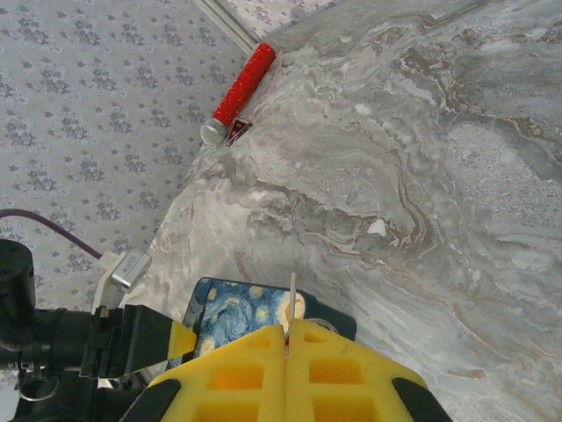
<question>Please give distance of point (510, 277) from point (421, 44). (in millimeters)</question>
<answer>309mm</answer>
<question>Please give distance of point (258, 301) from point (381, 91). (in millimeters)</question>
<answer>303mm</answer>
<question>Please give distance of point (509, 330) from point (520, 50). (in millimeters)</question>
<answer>261mm</answer>
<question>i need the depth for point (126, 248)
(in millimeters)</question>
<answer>739mm</answer>
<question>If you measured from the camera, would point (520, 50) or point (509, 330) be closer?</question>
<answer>point (509, 330)</answer>
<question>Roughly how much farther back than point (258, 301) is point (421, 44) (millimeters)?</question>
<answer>113mm</answer>
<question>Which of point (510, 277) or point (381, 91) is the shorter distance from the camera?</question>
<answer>point (510, 277)</answer>
